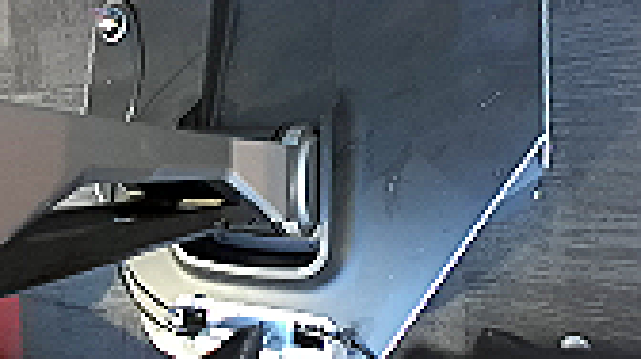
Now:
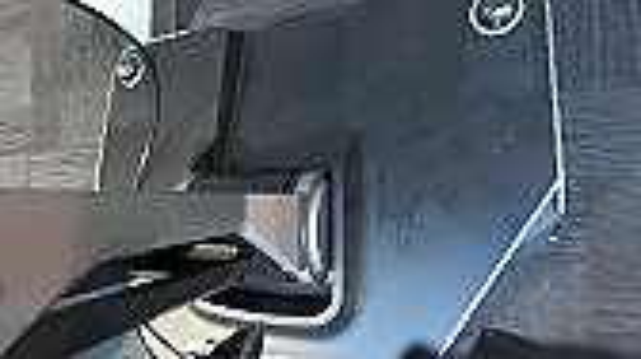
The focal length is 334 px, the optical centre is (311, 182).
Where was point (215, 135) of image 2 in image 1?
[202, 92]
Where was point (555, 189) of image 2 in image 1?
[540, 143]
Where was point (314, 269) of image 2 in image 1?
[303, 222]
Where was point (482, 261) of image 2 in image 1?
[465, 215]
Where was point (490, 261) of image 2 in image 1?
[472, 216]
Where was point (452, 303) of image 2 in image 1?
[433, 257]
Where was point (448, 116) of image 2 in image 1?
[438, 71]
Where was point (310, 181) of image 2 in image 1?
[299, 134]
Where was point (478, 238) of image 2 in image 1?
[463, 192]
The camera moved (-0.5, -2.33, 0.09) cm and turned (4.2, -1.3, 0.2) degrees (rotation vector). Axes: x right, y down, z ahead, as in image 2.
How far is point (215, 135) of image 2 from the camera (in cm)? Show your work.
Same point in image 1: (202, 92)
Lens distortion: small
Corrected for the turn = (202, 92) rotated by (-4.2, 1.3, -0.2) degrees = (212, 119)
Parallax in y = 119 - 135 = -16 px
Pixels from centre = 119 - 182 = -63 px
Depth = (focal length * move down - pixels from centre * move ahead) / parallax = (334 * (-2.33) - (-63) * 0.09) / (-16) = (-778.22 - (-5.67)) / (-16) = -772.55 / (-16) = 48.3 cm
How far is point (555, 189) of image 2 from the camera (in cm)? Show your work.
Same point in image 1: (540, 143)
Lens distortion: small
Corrected for the turn = (540, 143) rotated by (-4.2, 1.3, -0.2) degrees = (550, 166)
Parallax in y = 166 - 189 = -23 px
Pixels from centre = 166 - 182 = -16 px
Depth = (focal length * move down - pixels from centre * move ahead) / parallax = (334 * (-2.33) - (-16) * 0.09) / (-23) = (-778.22 - (-1.44)) / (-23) = -776.78 / (-23) = 33.8 cm
